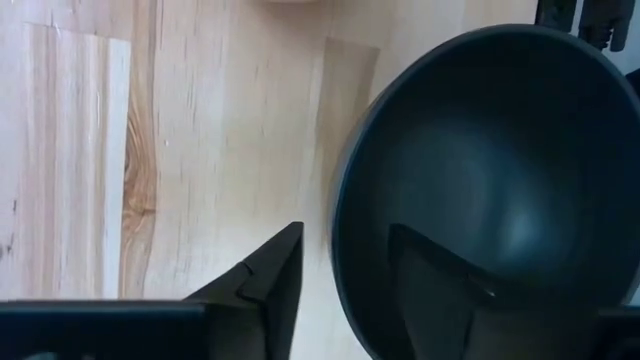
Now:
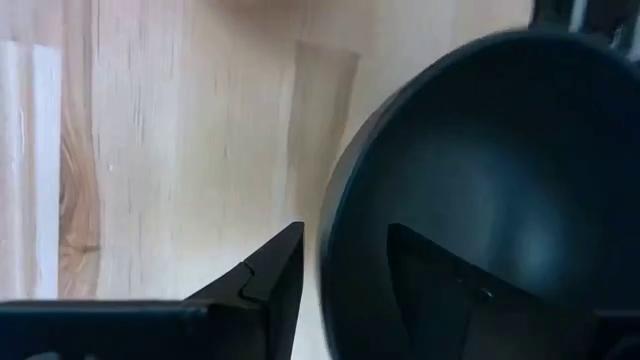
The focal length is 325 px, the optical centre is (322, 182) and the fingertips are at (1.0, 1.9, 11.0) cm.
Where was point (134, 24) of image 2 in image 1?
[190, 20]
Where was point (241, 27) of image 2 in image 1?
[279, 24]
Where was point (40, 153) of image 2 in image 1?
[111, 128]
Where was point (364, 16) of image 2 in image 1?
[384, 14]
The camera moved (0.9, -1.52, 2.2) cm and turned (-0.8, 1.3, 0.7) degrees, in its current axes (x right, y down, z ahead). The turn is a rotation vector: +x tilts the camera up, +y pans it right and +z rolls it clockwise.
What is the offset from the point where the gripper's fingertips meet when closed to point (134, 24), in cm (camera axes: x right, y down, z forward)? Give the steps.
Match in image 1: (190, 20)
Lens distortion: small
Corrected for the turn = (190, 20) rotated by (0.8, -1.3, -0.7) degrees = (178, 14)
Shift in x = 178 - 134 = 44 px
Pixels from centre = 178 - 322 = -144 px
Depth = (focal length · move right - pixels from centre · move ahead) / shift = (325 · 0.9 - (-144) · 2.2) / 44 = (292.5 - (-316.8)) / 44 = 609.3 / 44 = 13.8 cm
Right of the camera = (x - centre x) · depth / focal length = (134 - 322) · 13.8 / 325 = -8.0 cm
Down from the camera = (y - centre y) · depth / focal length = (24 - 182) · 13.8 / 325 = -6.7 cm
Offset = (right, down, depth) - fingertips = (-8.0, -6.7, 13.8) - (1.0, 1.9, 11.0) = (-9.0, -8.6, 2.8) cm
Between the fingers? no
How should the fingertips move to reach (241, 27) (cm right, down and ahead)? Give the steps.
Match in image 1: (279, 24)
Lens distortion: small
Corrected for the turn = (279, 24) rotated by (0.8, -1.3, -0.7) degrees = (269, 18)
Shift in x = 269 - 241 = 28 px
Pixels from centre = 269 - 322 = -53 px
Depth = (focal length · move right - pixels from centre · move ahead) / shift = (325 · 0.9 - (-53) · 2.2) / 28 = (292.5 - (-116.6)) / 28 = 409.1 / 28 = 14.6 cm
Right of the camera = (x - centre x) · depth / focal length = (241 - 322) · 14.6 / 325 = -3.6 cm
Down from the camera = (y - centre y) · depth / focal length = (27 - 182) · 14.6 / 325 = -7.0 cm
Offset = (right, down, depth) - fingertips = (-3.6, -7.0, 14.6) - (1.0, 1.9, 11.0) = (-4.6, -8.9, 3.6) cm
Between the fingers? no
